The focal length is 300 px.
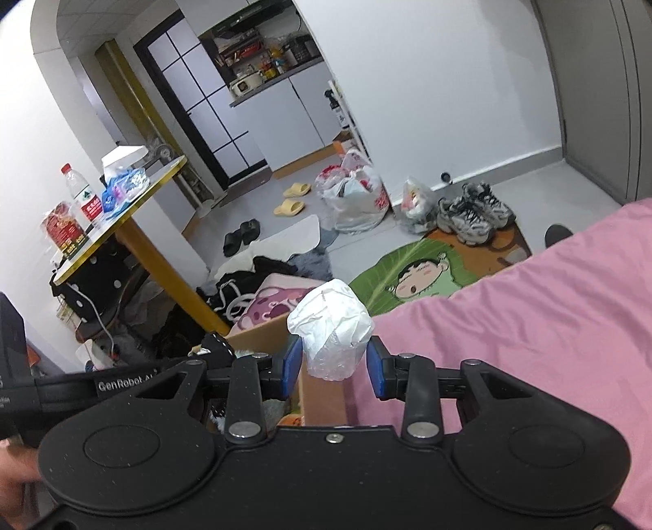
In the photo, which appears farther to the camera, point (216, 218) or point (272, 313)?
point (216, 218)

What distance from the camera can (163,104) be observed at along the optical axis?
7.549 ft

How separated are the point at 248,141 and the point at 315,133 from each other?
2.749ft

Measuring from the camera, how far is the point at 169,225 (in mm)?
1529

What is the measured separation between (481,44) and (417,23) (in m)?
0.266

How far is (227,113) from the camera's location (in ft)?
8.091

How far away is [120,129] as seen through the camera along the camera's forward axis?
2091 mm

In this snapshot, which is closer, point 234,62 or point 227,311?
point 227,311

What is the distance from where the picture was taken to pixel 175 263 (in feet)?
4.998

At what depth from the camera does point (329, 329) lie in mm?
134

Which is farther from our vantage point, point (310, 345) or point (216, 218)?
point (216, 218)

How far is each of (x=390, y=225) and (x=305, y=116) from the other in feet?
4.402

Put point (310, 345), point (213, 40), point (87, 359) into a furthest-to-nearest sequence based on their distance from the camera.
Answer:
point (213, 40), point (87, 359), point (310, 345)

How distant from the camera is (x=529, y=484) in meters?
0.035

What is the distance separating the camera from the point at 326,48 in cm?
87.4

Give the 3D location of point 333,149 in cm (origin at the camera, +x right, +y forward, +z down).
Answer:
(-1.5, 225.2, -93.1)

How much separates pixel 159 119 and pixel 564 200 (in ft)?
10.590

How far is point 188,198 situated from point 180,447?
9.869 ft

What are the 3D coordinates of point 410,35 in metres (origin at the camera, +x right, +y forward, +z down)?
(0.268, 0.832, -0.838)

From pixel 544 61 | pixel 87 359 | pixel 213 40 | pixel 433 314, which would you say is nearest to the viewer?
pixel 433 314

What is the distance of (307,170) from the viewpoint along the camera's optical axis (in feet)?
7.415

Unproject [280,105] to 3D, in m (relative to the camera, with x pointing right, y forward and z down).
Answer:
(-0.416, 2.040, -1.233)

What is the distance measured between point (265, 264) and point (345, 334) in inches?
48.63
